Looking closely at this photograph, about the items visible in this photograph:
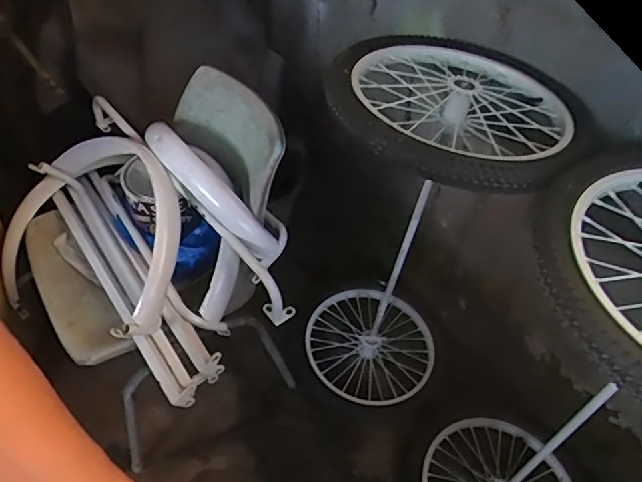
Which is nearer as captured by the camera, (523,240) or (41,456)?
(41,456)

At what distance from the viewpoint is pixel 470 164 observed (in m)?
0.702

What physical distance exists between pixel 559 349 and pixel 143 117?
1369 millimetres

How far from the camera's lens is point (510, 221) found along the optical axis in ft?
3.800

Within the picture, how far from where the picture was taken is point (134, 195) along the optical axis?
3.468ft

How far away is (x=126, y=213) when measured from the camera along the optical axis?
118.9 centimetres

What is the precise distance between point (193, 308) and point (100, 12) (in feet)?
3.362

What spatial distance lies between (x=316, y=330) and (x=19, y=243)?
0.778 metres

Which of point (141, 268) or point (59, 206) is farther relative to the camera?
point (59, 206)

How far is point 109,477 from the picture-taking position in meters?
0.388

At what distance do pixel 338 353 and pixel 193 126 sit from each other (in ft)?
2.385

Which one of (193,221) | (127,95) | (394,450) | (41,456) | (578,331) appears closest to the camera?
(41,456)

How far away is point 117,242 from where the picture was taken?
1137 mm

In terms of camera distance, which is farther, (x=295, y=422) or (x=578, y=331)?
(x=295, y=422)

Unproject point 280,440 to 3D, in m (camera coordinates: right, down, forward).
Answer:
(-0.103, 0.509, 1.332)

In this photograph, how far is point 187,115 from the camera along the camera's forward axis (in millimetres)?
1169

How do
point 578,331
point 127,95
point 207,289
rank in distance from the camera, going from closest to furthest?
point 578,331 < point 207,289 < point 127,95

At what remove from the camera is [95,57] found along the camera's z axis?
5.013 feet

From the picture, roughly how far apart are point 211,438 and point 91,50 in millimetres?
1155

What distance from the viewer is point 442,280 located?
4.705 ft

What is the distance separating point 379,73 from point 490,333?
2.503ft

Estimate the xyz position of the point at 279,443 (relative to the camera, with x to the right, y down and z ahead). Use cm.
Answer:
(-10.6, 51.7, 132.9)

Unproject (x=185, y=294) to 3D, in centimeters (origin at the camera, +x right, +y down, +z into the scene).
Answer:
(-27.3, 10.8, 104.7)
